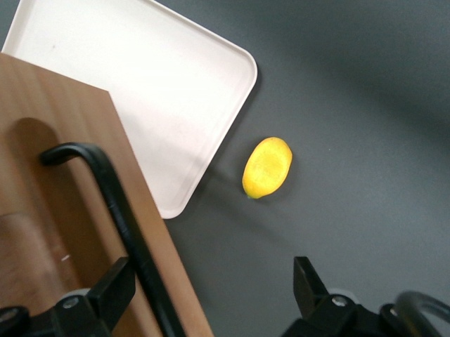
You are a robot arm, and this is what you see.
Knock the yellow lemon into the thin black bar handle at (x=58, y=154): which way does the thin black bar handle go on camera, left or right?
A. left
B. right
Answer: A. left
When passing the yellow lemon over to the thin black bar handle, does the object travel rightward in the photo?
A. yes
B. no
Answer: B. no
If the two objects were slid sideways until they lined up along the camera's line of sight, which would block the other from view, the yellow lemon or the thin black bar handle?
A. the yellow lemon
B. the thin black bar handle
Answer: B. the thin black bar handle
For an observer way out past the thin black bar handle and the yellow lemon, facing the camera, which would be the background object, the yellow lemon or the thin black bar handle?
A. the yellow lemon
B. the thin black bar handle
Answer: B. the thin black bar handle
